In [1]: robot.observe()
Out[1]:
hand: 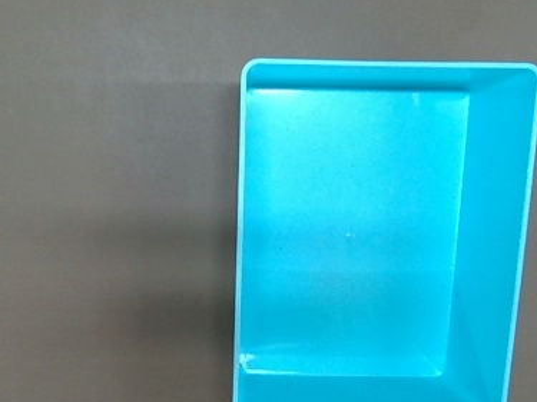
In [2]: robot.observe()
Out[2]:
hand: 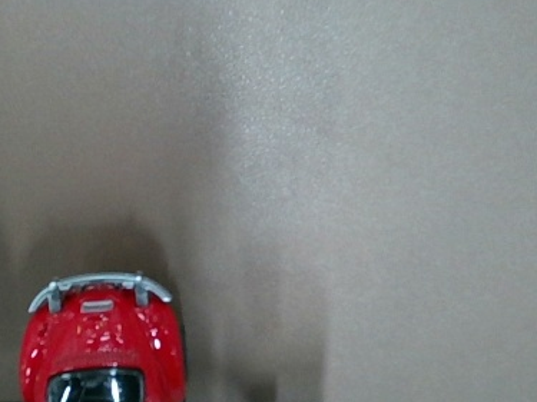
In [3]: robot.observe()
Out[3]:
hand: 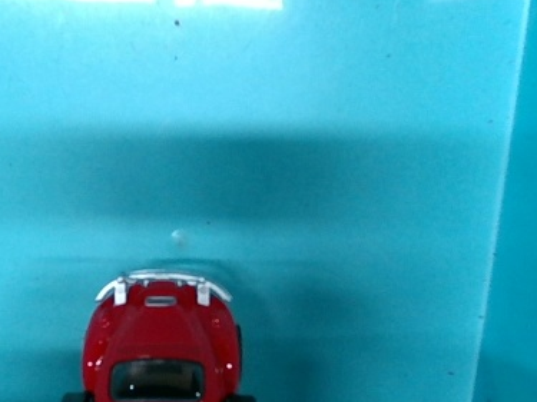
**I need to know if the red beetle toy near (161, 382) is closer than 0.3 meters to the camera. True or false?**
true

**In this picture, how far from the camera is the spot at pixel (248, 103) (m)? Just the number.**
0.183

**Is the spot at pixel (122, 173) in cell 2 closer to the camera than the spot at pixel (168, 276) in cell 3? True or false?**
true

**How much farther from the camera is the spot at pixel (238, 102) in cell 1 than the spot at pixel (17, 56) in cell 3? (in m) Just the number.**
0.376

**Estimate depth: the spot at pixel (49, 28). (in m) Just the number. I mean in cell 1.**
0.515

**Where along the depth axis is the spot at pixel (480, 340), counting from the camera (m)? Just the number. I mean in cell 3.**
0.210

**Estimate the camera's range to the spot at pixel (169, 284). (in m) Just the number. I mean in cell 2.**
0.161

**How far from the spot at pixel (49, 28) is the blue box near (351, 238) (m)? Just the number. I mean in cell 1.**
0.361

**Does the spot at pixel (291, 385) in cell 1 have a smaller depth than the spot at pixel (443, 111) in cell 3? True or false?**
false

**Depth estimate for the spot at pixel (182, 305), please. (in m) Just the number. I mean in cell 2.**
0.163

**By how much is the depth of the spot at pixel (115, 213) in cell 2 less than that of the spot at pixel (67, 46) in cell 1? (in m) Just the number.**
0.364

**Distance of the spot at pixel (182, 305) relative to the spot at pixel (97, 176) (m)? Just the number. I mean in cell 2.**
0.045

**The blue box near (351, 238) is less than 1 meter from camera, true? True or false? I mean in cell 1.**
true

